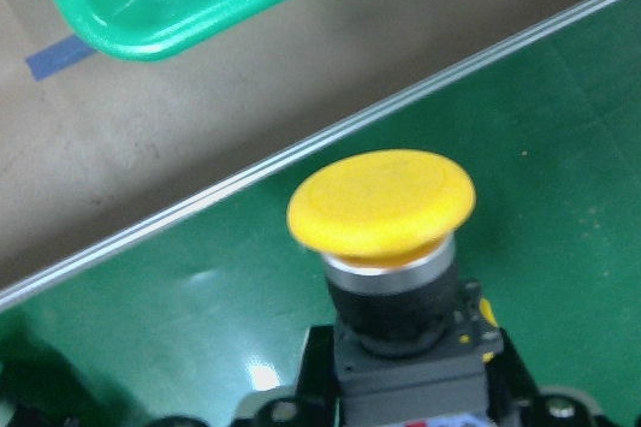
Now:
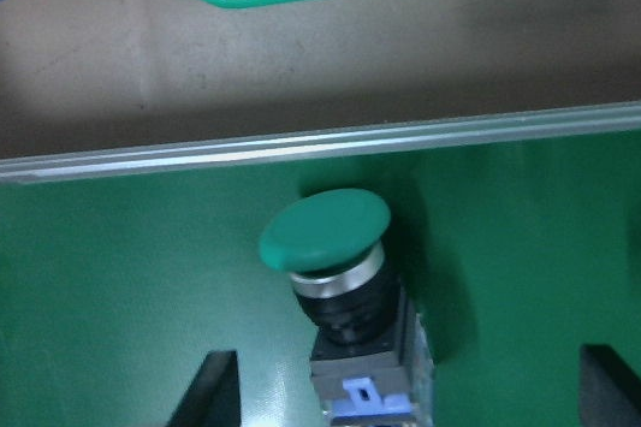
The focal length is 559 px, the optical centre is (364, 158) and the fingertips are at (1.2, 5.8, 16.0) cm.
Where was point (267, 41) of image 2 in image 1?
[208, 85]
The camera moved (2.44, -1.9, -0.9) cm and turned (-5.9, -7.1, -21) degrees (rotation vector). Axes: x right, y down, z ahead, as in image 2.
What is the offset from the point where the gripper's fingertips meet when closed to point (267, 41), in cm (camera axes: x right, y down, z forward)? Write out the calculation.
Match in image 1: (208, 85)
Lens distortion: small
With the camera's turn undone = (208, 85) rotated by (5.9, 7.1, 21) degrees = (323, -10)
Shift in x = 323 − 267 = 56 px
Pixels from centre = 323 − 364 = -41 px
Depth = (focal length × move right − pixels from centre × move ahead) ÷ shift = (559 × 2.44 − (-41) × (-0.9)) ÷ 56 = (1363.96 − 36.9) ÷ 56 = 1327.06 ÷ 56 = 23.7 cm
Right of the camera = (x − centre x) × depth ÷ focal length = (267 − 364) × 23.7 ÷ 559 = -4.1 cm
Down from the camera = (y − centre y) × depth ÷ focal length = (41 − 158) × 23.7 ÷ 559 = -5.0 cm
From the fingertips = (right, down, depth) − fingertips = (-4.1, -5.0, 23.7) − (1.2, 5.8, 16.0) = (-5.3, -10.8, 7.7) cm
Would the fingertips close on that exact spot? no
